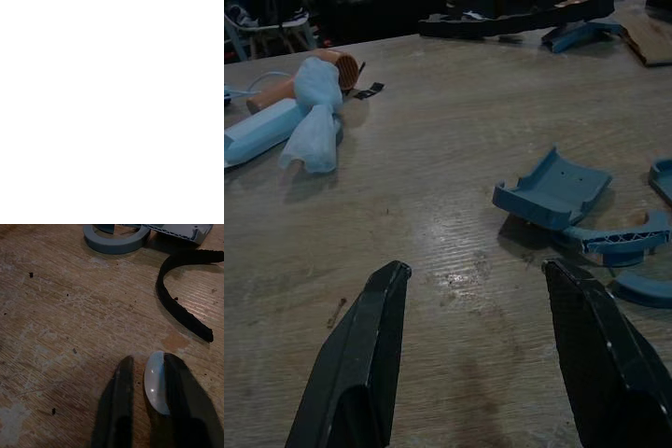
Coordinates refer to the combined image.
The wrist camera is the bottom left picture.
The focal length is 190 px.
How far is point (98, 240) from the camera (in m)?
0.166
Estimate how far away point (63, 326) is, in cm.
12.9
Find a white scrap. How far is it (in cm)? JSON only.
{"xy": [154, 383], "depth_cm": 9.9}
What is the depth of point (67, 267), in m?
0.161
